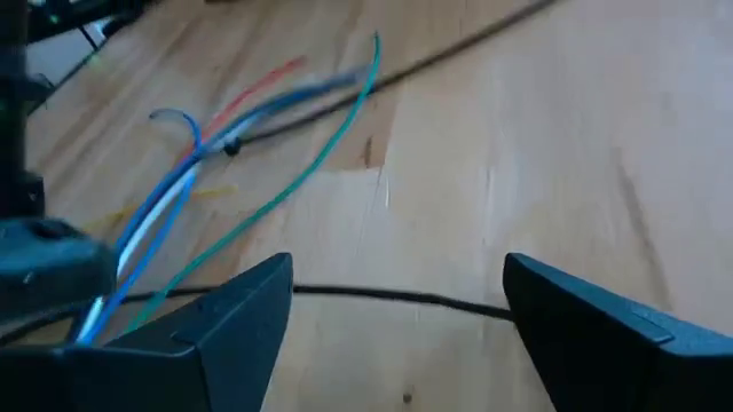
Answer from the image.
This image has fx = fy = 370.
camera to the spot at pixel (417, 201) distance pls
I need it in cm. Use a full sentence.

The depth of the spot at pixel (417, 201) is 15.4 cm.

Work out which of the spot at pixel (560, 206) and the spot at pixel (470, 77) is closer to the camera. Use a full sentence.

In the depth comparison of the spot at pixel (560, 206) and the spot at pixel (470, 77), the closer one is the spot at pixel (560, 206).

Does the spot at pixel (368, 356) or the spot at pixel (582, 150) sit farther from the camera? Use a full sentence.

Looking at the spot at pixel (368, 356) and the spot at pixel (582, 150), the one further back is the spot at pixel (582, 150).

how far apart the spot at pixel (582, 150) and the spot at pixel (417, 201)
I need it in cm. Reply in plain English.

Straight-line distance, the spot at pixel (582, 150) to the spot at pixel (417, 201): 6.7 cm.

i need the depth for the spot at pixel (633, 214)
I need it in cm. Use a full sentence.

In camera coordinates, the spot at pixel (633, 214) has a depth of 12.1 cm.

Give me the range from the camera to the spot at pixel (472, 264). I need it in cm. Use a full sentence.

The image puts the spot at pixel (472, 264) at a depth of 12.9 cm.

